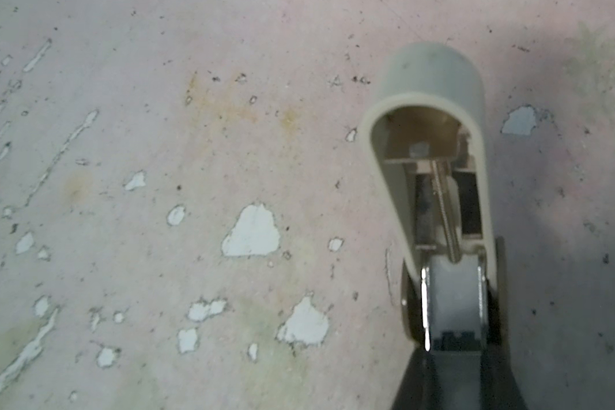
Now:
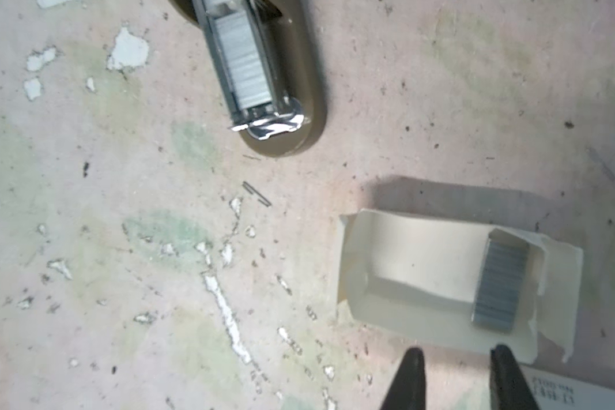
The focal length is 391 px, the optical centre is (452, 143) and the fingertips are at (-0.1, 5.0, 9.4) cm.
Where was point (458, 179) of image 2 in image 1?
out of view
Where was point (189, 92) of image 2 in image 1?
[363, 389]
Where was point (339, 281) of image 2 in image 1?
out of view
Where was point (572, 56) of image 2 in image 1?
out of view
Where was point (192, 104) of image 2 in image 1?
[364, 404]
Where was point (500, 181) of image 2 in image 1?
out of view
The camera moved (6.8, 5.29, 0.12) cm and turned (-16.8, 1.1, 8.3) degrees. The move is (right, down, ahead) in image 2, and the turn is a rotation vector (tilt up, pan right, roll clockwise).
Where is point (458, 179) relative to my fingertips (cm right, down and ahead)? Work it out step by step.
Match in image 1: out of view, so can't triangulate
Estimated depth ~ 12.2 cm
Right of the camera = (x - centre x) * depth / focal length = (458 - 452) * 12.2 / 391 = 0.2 cm
Down from the camera = (y - centre y) * depth / focal length = (179 - 143) * 12.2 / 391 = 1.1 cm
Offset = (right, down, depth) - fingertips = (0.2, 1.1, 12.2) - (-0.1, 5.0, 9.4) = (0.3, -3.9, 2.8) cm
Between the fingers? no
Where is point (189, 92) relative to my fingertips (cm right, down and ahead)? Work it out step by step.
Match in image 1: (363, 389)
Lens distortion: small
Corrected for the turn = (363, 389) rotated by (16.8, -1.1, -8.3) degrees = (391, 260)
Parallax in x = 391 - 189 = 202 px
Pixels from centre = 391 - 452 = -61 px
Depth = (focal length * move right - pixels from centre * move ahead) / parallax = (391 * 6.8 - (-61) * 0.12) / 202 = (2658.8 - (-7.32)) / 202 = 2666.12 / 202 = 13.2 cm
Right of the camera = (x - centre x) * depth / focal length = (189 - 452) * 13.2 / 391 = -8.9 cm
Down from the camera = (y - centre y) * depth / focal length = (92 - 143) * 13.2 / 391 = -1.7 cm
Offset = (right, down, depth) - fingertips = (-8.9, -1.7, 13.2) - (-0.1, 5.0, 9.4) = (-8.8, -6.7, 3.8) cm
Between the fingers? no
